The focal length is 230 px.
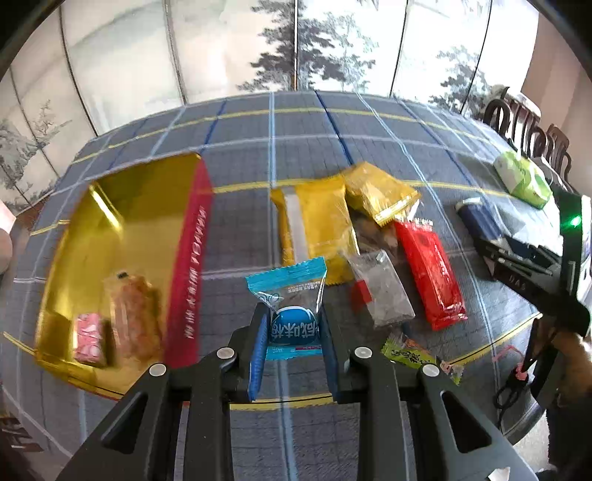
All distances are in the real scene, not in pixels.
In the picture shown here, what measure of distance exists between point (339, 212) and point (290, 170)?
0.344 ft

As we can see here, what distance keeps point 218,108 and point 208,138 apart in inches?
5.53

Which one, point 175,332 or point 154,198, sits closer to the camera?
point 175,332

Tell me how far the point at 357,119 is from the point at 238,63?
68.5 cm

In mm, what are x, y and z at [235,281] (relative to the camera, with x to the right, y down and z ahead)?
(-51, 26, 189)

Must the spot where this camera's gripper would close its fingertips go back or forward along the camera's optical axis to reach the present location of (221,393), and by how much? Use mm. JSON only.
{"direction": "back", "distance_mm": 75}

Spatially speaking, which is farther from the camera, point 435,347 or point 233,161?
point 233,161

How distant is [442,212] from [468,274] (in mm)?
86

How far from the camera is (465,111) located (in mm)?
867

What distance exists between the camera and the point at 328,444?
0.118 metres

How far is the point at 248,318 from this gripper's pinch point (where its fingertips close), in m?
0.058

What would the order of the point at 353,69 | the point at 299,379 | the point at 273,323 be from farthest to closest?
the point at 353,69 > the point at 299,379 > the point at 273,323

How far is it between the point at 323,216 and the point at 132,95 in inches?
42.52

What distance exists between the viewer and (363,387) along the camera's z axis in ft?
0.205

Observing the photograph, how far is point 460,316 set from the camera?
0.499ft

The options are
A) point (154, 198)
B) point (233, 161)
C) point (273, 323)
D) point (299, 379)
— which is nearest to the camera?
point (273, 323)

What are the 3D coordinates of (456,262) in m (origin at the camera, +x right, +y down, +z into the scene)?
(0.172, 0.012, 0.200)

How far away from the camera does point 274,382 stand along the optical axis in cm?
14.6

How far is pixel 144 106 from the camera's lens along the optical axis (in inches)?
27.54

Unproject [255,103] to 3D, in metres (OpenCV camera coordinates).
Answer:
(-0.081, -0.304, 0.394)

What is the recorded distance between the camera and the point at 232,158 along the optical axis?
284mm

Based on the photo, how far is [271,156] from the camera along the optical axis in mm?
284

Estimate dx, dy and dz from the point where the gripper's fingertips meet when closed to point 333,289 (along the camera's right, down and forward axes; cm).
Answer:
(3.2, -0.3, 5.5)

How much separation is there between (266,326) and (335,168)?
23.0 cm

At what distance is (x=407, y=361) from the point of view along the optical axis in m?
0.141

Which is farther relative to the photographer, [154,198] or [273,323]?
[154,198]

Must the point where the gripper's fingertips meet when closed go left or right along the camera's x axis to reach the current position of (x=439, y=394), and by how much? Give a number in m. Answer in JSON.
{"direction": "right", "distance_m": 0.044}
